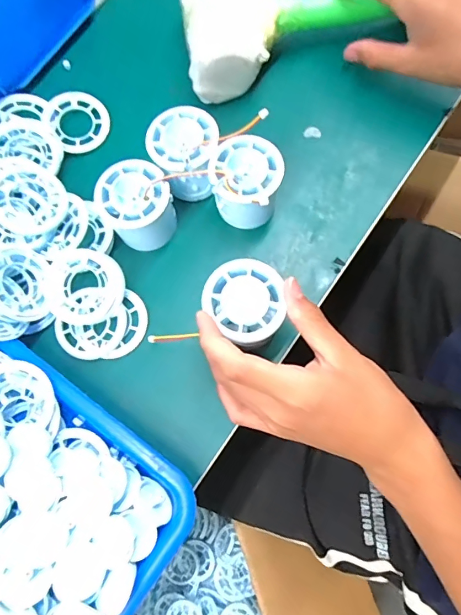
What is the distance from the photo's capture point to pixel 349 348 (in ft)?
0.935

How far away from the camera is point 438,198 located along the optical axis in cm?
73.2

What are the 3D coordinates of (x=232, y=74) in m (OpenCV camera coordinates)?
(0.001, -0.197, 0.367)

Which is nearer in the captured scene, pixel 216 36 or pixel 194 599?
pixel 216 36

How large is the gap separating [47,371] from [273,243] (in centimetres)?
20.3

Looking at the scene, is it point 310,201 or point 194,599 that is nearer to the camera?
point 310,201

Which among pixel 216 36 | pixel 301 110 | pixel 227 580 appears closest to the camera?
pixel 216 36

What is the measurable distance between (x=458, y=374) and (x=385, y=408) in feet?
0.676

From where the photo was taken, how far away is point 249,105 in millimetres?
394

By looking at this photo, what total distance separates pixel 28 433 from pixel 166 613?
517 millimetres

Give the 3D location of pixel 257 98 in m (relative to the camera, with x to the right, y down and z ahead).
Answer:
(0.025, -0.190, 0.393)

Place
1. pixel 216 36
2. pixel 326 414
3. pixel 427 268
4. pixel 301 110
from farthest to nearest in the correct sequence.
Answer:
pixel 427 268, pixel 301 110, pixel 216 36, pixel 326 414

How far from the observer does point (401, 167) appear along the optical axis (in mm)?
371

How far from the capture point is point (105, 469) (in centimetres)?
29.9

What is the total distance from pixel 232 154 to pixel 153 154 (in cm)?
6.1

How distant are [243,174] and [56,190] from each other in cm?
15.6

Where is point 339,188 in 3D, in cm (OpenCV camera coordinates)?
(9.4, -10.2, 37.3)

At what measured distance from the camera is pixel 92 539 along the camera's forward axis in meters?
0.283

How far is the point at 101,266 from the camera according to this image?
0.343 meters

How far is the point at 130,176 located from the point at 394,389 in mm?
245

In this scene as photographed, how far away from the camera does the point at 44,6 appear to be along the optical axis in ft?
1.363

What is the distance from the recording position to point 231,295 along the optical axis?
0.971 ft

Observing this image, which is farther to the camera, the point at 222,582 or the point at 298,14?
the point at 222,582
